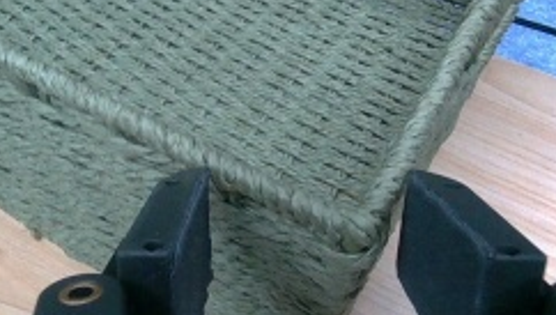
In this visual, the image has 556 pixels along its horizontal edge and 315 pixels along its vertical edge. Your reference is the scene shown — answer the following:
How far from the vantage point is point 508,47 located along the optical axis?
1223 millimetres

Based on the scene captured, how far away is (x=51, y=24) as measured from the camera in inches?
11.92

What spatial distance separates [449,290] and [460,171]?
182 millimetres

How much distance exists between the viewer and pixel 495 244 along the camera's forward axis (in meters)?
0.074

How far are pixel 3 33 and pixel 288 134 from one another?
18.5cm

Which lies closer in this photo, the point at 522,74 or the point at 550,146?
the point at 550,146

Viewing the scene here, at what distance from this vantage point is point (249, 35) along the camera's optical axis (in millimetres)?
303

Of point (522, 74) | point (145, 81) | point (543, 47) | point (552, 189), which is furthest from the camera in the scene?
point (543, 47)

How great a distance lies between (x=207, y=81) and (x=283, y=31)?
62 mm

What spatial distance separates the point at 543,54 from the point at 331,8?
107.8 cm

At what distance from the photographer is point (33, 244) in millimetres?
218

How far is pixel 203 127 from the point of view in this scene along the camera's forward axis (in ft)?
0.844

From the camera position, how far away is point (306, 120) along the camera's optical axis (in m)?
0.263

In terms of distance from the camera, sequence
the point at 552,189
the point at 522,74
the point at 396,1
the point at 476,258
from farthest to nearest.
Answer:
the point at 396,1 → the point at 522,74 → the point at 552,189 → the point at 476,258

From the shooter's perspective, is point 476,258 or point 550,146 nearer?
point 476,258

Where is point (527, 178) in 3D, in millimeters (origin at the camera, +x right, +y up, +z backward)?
(123, -11, -252)

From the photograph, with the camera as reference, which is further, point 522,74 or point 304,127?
point 522,74

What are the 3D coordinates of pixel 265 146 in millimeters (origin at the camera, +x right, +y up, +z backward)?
(-7, 5, -251)

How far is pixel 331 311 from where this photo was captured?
0.123 m

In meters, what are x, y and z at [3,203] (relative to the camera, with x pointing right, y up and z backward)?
(-0.124, -0.021, -0.219)

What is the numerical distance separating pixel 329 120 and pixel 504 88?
0.350 feet

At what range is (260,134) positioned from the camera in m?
0.257

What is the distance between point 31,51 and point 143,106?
0.274ft
